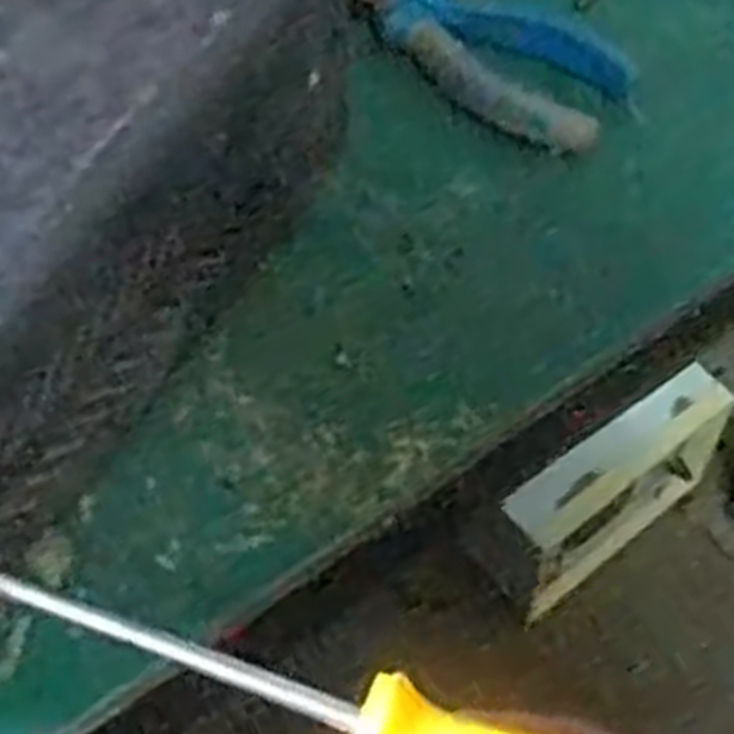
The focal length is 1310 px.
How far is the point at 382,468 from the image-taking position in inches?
15.02

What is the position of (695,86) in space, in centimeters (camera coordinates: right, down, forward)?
(12.0, -10.3, 47.2)

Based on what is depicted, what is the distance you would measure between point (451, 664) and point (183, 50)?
3.189 ft

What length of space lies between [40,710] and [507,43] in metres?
0.279

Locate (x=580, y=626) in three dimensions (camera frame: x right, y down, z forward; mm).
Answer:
(201, 245, 1233)

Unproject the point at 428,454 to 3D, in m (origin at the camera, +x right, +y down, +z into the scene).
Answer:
(0.018, 0.026, 0.384)

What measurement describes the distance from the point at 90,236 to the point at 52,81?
0.043 m

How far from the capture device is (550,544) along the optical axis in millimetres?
1113

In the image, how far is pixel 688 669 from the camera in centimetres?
127.2

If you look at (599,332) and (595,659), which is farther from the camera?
(595,659)

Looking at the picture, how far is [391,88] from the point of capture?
45.8cm

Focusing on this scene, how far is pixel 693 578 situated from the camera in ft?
4.183

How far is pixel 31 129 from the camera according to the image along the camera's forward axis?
31.4 centimetres

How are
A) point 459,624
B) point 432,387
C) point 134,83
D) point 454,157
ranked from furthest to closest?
1. point 459,624
2. point 454,157
3. point 432,387
4. point 134,83

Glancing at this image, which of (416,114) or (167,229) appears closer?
(167,229)

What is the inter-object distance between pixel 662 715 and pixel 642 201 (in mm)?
925

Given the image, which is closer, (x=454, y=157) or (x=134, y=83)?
(x=134, y=83)

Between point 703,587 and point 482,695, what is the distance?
24.9cm

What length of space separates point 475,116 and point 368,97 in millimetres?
38

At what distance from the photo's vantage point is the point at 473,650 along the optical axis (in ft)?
3.998

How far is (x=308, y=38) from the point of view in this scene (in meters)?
0.372

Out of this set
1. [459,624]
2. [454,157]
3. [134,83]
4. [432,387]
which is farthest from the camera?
[459,624]

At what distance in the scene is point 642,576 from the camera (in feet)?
4.137
